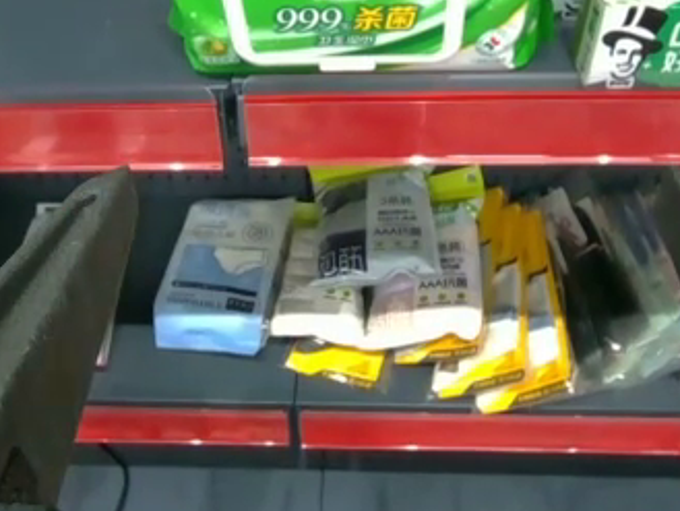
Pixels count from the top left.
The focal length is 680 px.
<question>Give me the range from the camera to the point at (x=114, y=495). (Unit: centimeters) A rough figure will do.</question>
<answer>106 cm</answer>
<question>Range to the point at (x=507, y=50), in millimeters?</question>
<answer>357 mm</answer>
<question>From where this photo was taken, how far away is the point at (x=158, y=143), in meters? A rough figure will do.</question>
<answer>0.39 m</answer>
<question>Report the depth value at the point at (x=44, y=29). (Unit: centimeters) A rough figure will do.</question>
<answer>43 cm</answer>
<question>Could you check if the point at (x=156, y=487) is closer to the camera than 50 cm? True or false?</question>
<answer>false</answer>
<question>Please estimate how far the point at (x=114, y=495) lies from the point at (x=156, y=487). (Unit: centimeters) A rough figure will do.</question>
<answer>7 cm</answer>
